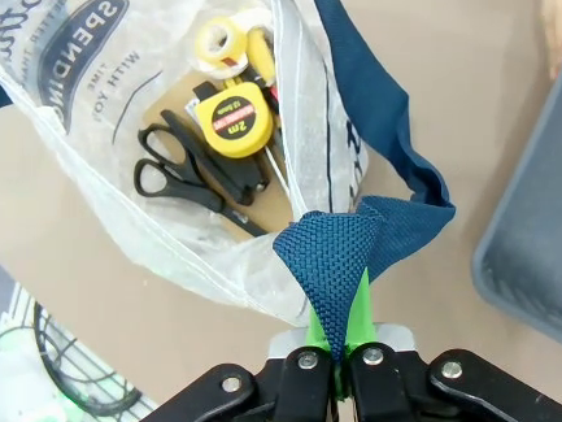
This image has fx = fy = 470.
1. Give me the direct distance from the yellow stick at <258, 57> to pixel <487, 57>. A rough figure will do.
21 cm
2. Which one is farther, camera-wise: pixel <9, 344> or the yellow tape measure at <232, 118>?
Pixel <9, 344>
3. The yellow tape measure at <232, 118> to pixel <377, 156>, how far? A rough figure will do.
13 cm
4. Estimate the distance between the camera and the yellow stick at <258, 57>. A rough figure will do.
40 cm
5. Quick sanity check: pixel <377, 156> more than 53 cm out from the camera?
No
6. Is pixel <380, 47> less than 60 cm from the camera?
Yes
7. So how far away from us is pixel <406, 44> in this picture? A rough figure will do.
41 cm
